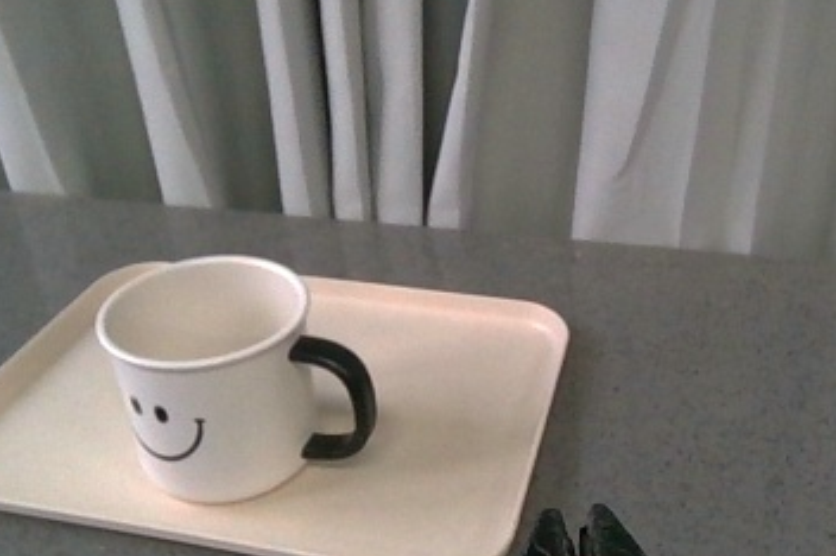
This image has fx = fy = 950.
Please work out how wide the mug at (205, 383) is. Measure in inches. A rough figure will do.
3 in
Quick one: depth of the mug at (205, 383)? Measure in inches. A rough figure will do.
16 in
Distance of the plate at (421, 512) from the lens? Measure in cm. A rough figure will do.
44 cm
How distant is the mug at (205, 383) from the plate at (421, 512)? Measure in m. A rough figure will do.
0.12 m
